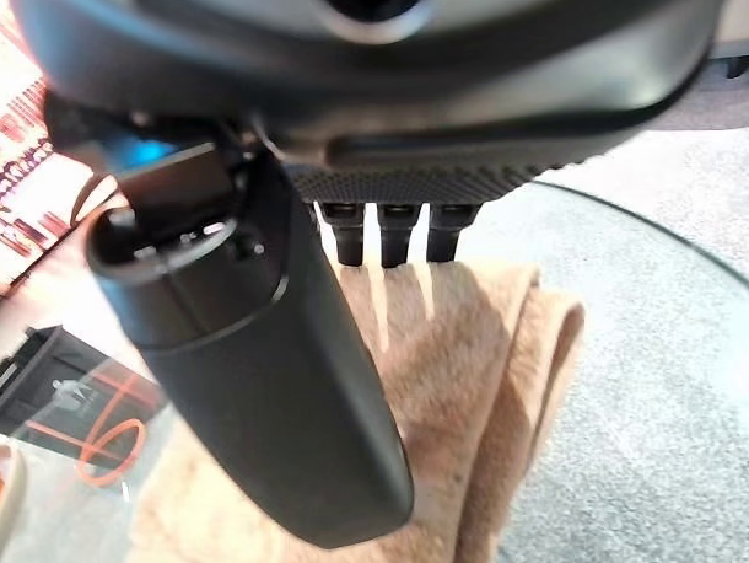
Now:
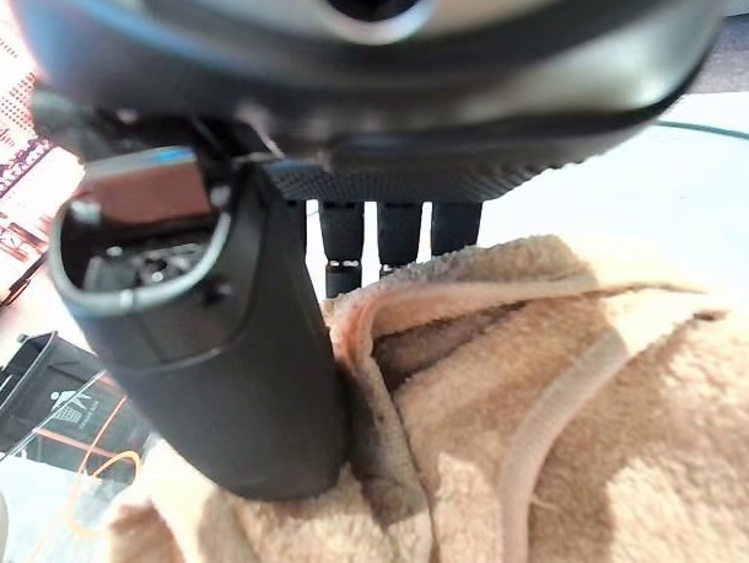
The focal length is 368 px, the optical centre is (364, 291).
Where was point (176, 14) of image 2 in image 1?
on the gripper
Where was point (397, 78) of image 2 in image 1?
on the gripper
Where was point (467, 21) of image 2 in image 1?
on the gripper
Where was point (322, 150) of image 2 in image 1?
on the gripper
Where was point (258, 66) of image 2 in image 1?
on the gripper
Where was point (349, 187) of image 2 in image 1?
on the gripper
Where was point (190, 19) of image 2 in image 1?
on the gripper
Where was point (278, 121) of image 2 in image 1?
on the gripper
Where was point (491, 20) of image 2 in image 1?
on the gripper
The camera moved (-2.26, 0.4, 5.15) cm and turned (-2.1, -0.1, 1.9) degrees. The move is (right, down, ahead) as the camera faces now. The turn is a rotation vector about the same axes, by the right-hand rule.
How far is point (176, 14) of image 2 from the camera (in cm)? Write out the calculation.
Match in image 1: it moves with the camera, so can't triangulate
Depth by eye ≈ 4.2 cm
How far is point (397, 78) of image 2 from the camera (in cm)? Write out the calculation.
Match in image 1: it moves with the camera, so can't triangulate
Depth by eye ≈ 4.8 cm
